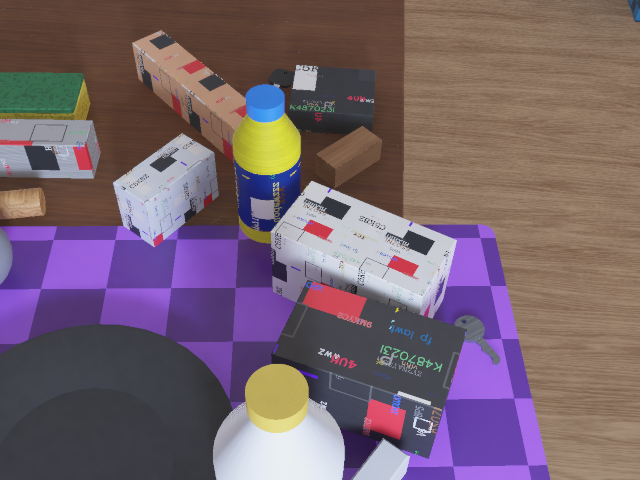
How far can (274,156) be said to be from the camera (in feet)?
2.044

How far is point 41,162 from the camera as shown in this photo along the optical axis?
0.730m

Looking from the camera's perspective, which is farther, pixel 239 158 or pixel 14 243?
pixel 14 243

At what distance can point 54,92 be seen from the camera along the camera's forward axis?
767 millimetres

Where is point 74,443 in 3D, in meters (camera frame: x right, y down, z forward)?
(-0.175, 0.145, 0.565)

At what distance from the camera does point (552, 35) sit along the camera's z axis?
232.7 cm

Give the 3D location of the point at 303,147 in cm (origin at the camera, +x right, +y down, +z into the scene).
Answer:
(-1.6, -9.1, 78.2)

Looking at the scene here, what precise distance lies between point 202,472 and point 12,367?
16.9 cm

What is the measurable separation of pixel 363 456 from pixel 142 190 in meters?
0.281

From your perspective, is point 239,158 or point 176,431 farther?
point 239,158

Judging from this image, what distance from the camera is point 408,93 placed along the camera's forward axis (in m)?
2.135

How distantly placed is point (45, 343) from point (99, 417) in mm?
74

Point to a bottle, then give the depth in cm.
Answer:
[265,162], 62.4 cm

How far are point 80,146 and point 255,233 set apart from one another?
0.590ft

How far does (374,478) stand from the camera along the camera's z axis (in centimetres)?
52.7

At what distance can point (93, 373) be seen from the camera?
1.965 feet

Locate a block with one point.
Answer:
[348, 156]

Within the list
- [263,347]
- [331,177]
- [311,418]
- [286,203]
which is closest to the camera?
[311,418]

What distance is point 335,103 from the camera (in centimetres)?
78.4
